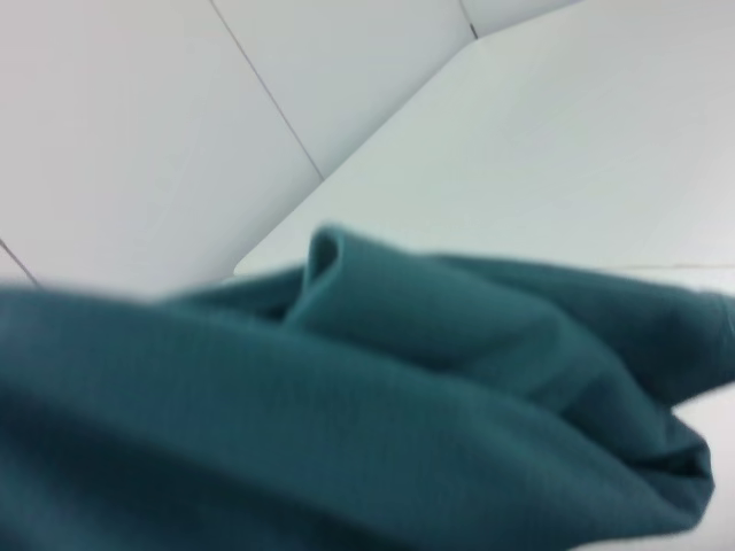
[INFO] depth to pixel (191, 148): 90.2 cm.
[INFO] viewer distance to pixel (562, 106): 73.0 cm.
[INFO] pixel (70, 134) / pixel (562, 106) distance: 55.6 cm.
